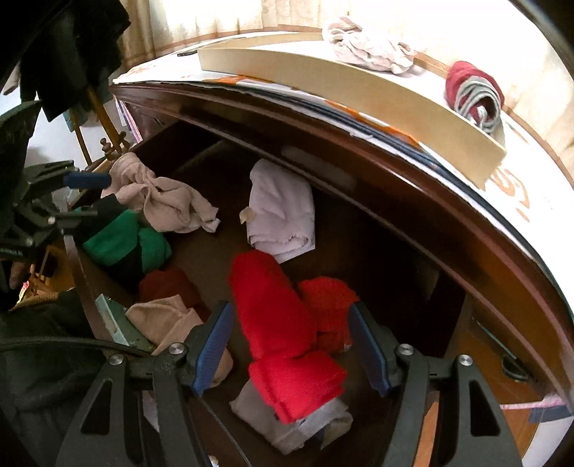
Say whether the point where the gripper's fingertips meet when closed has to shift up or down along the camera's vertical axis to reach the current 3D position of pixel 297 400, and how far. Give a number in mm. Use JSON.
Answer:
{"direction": "down", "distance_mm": 61}

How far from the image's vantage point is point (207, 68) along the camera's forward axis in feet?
0.57

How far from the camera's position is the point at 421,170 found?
0.09 meters

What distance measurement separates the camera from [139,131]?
0.45m

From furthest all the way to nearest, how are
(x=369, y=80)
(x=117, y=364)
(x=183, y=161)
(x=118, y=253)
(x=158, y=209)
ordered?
(x=183, y=161) > (x=158, y=209) > (x=118, y=253) > (x=369, y=80) > (x=117, y=364)

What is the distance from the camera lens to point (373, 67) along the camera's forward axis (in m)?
0.18

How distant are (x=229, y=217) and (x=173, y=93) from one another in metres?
0.17

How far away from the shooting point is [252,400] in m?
0.15

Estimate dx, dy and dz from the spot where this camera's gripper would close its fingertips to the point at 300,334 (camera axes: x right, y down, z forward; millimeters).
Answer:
(7, 26, 20)

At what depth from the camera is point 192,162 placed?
1.044ft

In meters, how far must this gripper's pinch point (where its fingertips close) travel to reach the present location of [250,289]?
0.06

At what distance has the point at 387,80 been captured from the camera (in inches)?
3.25

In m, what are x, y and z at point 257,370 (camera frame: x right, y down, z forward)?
(-0.021, 0.082, 0.130)

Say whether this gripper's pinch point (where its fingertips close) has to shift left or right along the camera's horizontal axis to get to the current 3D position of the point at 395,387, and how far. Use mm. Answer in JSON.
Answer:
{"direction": "right", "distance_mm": 36}

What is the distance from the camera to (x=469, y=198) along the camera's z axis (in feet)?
0.28

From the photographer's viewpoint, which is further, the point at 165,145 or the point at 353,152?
the point at 165,145

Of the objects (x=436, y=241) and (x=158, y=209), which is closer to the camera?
(x=436, y=241)

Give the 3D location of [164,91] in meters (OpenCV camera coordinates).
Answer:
(-0.145, -0.182, 0.177)

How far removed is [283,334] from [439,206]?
128 mm

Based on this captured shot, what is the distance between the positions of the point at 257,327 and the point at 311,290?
66 mm

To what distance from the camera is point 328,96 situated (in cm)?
11.6

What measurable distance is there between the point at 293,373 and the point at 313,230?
0.15 meters

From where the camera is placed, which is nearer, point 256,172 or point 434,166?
point 434,166

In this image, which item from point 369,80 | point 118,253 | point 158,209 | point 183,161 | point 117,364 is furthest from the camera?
point 183,161

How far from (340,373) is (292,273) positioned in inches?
4.80

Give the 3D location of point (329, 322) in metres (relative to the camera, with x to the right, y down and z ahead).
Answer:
(0.035, 0.065, 0.181)

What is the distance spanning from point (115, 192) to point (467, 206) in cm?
34.1
